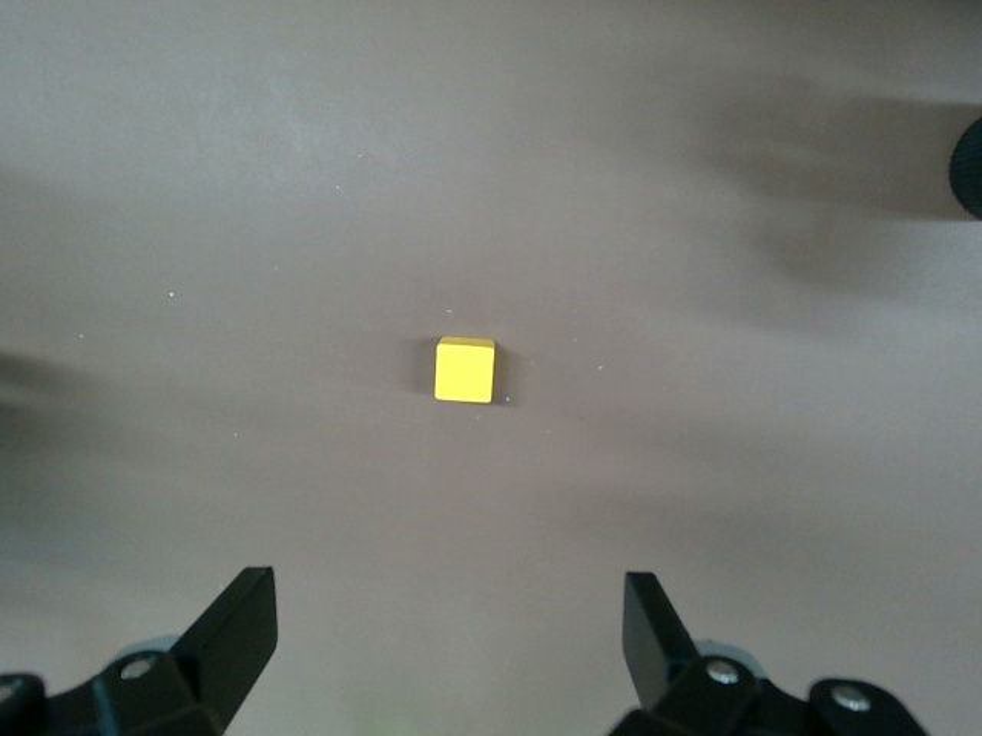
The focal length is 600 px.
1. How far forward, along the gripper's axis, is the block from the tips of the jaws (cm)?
35.9
